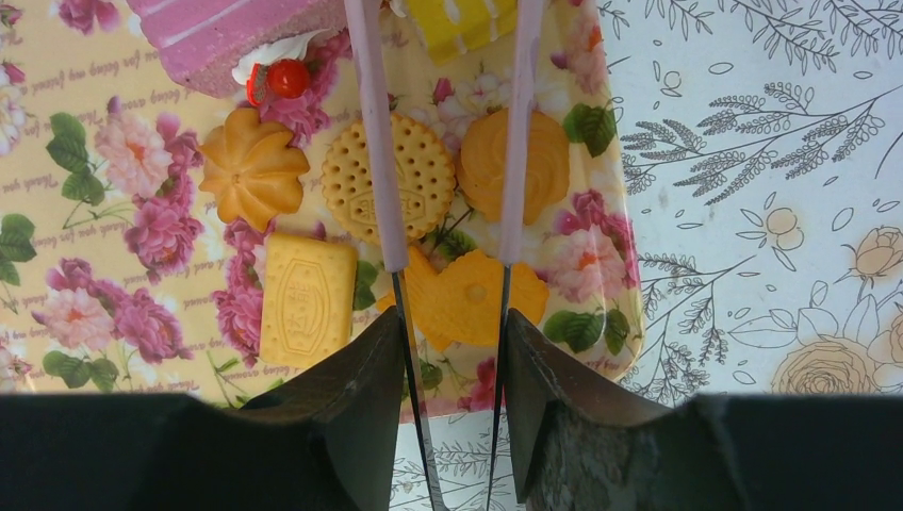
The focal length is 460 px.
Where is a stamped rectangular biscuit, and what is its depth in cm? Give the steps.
Pixel: (311, 266)
Endpoints: (264, 298), (352, 306)
Size in pixels = √((352 - 264)² + (306 - 298)²) = 88 px
Physical size ≈ 3.6 cm
Distance = focal length × physical size / size in pixels = 460 × 3.6 / 88 = 18.8 cm
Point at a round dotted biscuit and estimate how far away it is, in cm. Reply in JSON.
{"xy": [424, 167], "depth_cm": 16.3}
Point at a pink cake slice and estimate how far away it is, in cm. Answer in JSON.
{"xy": [201, 32], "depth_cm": 14.1}
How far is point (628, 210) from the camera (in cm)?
15.7
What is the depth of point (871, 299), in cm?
17.4
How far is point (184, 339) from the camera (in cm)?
20.0
